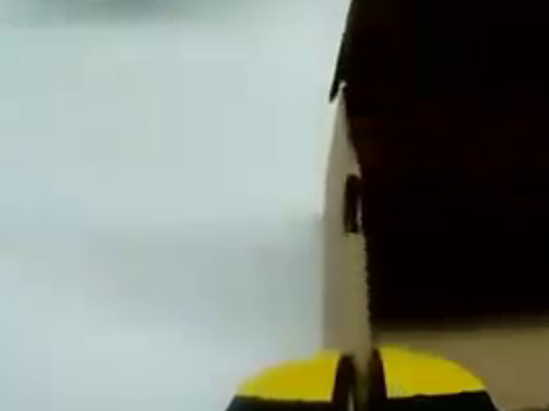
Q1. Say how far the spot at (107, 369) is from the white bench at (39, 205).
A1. 4.9 in.

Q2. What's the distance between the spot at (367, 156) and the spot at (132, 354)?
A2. 6.1 in.

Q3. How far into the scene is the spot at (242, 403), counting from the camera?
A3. 3.5 in.

